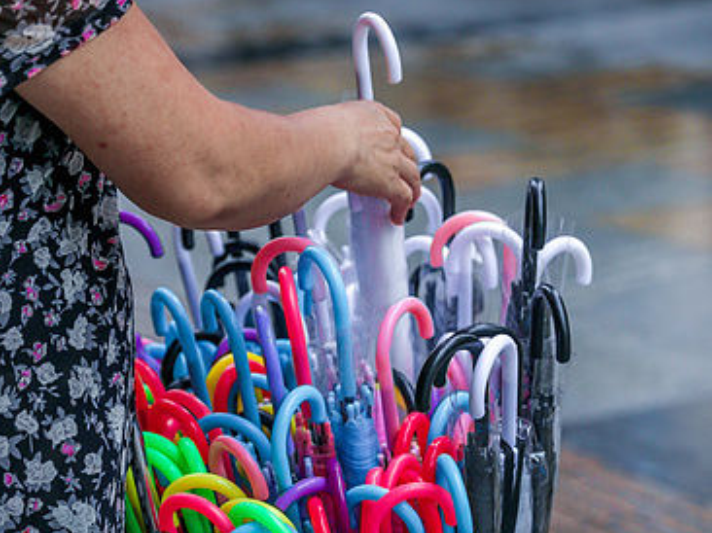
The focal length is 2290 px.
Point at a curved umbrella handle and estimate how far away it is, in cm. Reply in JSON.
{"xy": [337, 310], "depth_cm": 221.7}
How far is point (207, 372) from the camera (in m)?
2.430
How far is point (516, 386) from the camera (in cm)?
221.7
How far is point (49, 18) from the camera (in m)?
1.845
